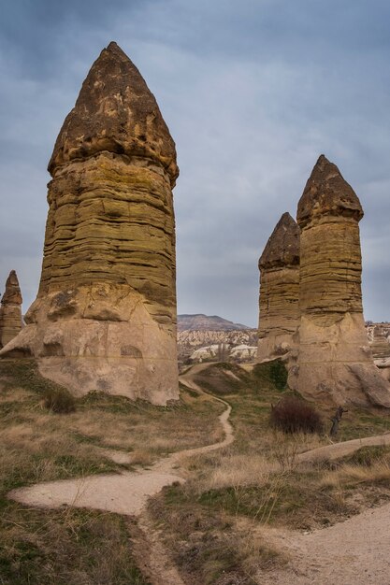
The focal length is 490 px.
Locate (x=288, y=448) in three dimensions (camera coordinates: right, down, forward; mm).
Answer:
(1860, 3096, 9664)

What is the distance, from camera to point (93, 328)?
14.7 m

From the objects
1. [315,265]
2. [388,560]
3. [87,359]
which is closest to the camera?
[388,560]

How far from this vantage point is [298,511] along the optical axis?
15.9ft

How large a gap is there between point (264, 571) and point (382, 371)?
75.6 ft

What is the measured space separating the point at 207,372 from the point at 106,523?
2018cm

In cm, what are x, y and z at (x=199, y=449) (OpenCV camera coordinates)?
(10, 318, 988)

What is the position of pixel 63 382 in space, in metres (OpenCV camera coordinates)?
(-3.83, 2.62, 14.12)

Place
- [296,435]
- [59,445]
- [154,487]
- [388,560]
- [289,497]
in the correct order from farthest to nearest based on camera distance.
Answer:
[296,435]
[59,445]
[154,487]
[289,497]
[388,560]

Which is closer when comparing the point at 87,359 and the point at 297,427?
the point at 297,427

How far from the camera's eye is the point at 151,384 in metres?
15.1

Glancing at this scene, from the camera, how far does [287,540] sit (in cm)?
413

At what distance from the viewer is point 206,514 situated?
499 cm

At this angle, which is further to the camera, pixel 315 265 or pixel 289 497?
pixel 315 265

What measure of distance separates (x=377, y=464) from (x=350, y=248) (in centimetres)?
1368

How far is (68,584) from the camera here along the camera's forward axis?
350 centimetres

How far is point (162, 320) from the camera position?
1611 centimetres

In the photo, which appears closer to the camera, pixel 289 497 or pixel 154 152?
pixel 289 497

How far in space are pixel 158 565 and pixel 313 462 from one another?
3.66 metres

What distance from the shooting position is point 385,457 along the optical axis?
669cm

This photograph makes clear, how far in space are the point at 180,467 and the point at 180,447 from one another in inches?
82.7

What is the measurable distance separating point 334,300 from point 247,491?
45.0 feet

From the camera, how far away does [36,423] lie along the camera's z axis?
33.9 feet
